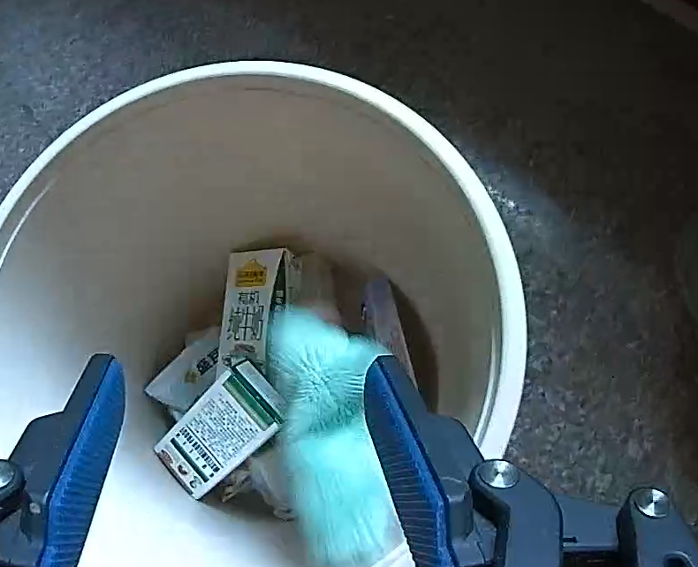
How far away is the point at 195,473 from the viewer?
37.2 cm

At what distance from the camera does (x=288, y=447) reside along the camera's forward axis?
34.6 cm

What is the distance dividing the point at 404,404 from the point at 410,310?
315 mm

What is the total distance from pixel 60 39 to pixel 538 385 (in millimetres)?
1079

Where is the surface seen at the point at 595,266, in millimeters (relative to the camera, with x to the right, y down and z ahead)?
(327, -15, 666)

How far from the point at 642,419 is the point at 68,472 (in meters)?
0.682

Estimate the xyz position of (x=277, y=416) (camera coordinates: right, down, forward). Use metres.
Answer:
(-0.044, 0.087, 0.346)

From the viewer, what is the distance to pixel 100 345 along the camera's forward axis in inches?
13.62

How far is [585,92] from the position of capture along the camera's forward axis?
2.441 feet

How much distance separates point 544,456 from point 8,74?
1.193 m

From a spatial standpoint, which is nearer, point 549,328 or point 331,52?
point 549,328

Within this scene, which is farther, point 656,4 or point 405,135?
point 656,4

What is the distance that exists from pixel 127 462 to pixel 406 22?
778 millimetres

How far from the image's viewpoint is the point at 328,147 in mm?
281

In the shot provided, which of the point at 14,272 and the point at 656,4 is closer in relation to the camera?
the point at 14,272

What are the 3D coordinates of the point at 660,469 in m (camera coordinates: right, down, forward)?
(0.398, 0.234, 0.574)

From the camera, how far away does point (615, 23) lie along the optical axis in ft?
2.524

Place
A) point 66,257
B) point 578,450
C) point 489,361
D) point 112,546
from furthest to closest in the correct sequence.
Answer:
point 578,450, point 66,257, point 112,546, point 489,361

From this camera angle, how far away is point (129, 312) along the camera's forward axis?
0.373 metres

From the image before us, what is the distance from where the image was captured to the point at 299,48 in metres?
0.842

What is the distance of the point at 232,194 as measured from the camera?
1.114 ft

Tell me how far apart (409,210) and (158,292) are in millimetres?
215

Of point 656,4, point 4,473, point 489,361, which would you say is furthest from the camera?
point 656,4
